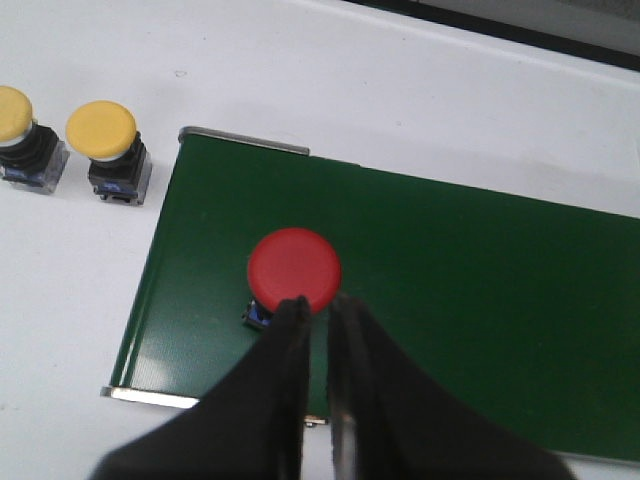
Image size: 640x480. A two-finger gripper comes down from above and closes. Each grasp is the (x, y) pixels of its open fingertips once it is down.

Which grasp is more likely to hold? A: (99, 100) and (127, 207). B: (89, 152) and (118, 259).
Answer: A

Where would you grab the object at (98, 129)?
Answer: [[64, 171], [158, 134]]

